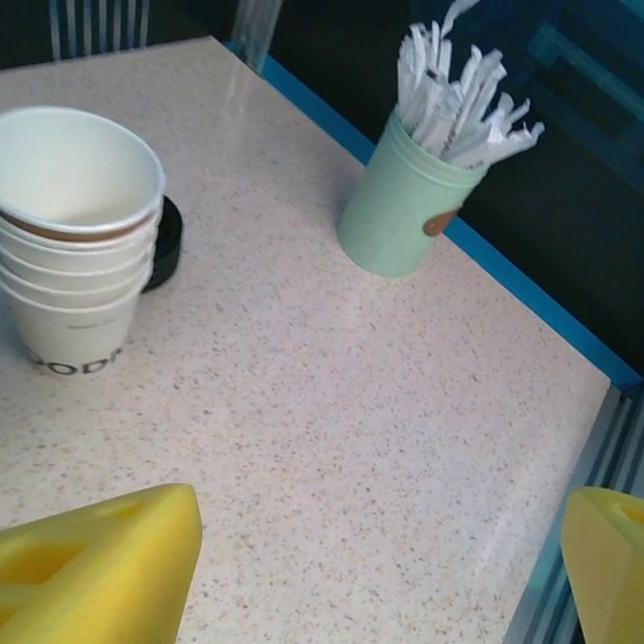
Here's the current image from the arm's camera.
Answer: to be horizontally centred in the photo, the white cups at (65, 228) moves right.
Increasing the gripper's distance from the mint green cup at (400, 201) requires a lateral move to the left.
Judged by distance to the camera, the mint green cup at (400, 201) versus the white cups at (65, 228) is farther.
